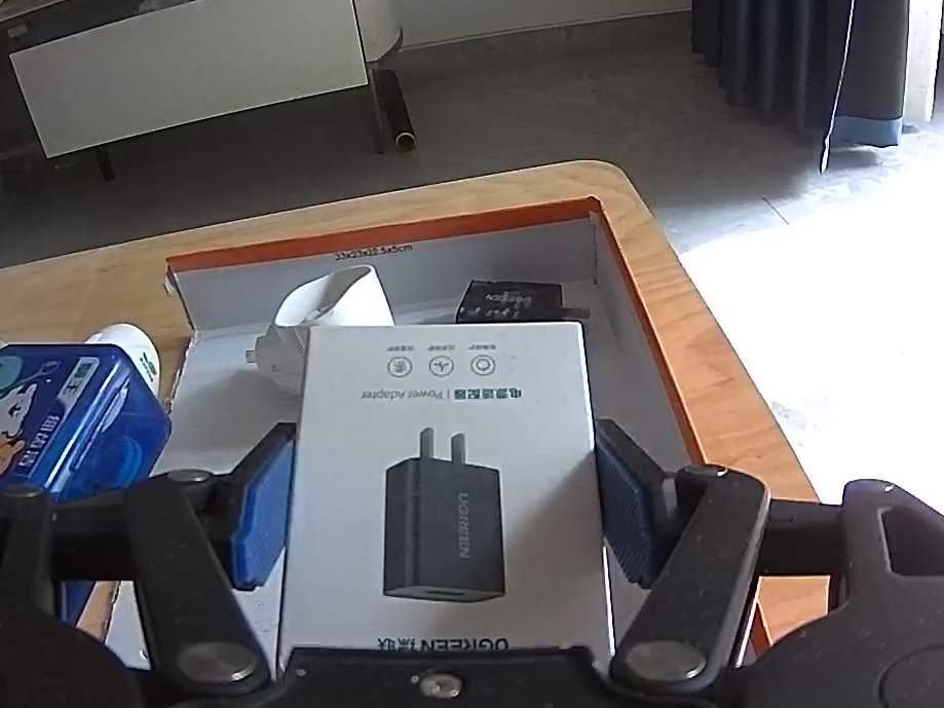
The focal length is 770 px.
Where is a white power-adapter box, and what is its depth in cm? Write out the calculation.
Position in the image: (446, 461)
Edge pixels: (293, 490), (598, 493)
Size in the image = √((598 − 293)² + (493 − 490)²) = 305 px
Physical size ≈ 4.7 cm
Depth = focal length × physical size / size in the image = 770 × 4.7 / 305 = 11.9 cm
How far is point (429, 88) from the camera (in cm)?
164.4
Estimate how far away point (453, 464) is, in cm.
11.6
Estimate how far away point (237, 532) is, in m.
0.093
